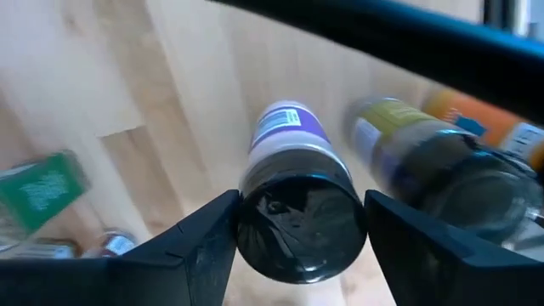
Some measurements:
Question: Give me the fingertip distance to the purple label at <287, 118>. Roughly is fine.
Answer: About 55 mm

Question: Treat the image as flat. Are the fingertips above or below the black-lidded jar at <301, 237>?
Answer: Above

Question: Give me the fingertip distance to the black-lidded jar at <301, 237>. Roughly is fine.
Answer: About 19 mm

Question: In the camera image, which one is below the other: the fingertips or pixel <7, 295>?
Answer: Pixel <7, 295>

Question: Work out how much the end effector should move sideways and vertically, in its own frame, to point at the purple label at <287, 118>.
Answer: 5 mm left, then 21 mm up

